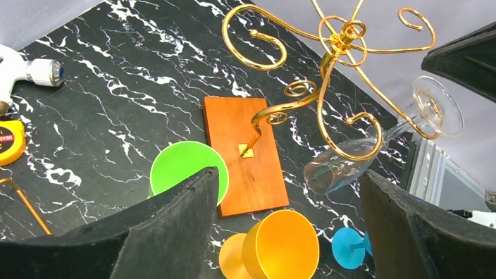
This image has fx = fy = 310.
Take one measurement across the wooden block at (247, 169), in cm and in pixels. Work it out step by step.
True size: about 21.0 cm
Opposite edges: (237, 97), (254, 211)
Apparent size = sqrt((254 - 237)^2 + (211 - 97)^2) = 115 px
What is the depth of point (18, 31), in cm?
44.3
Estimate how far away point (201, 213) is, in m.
0.124
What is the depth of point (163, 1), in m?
0.609
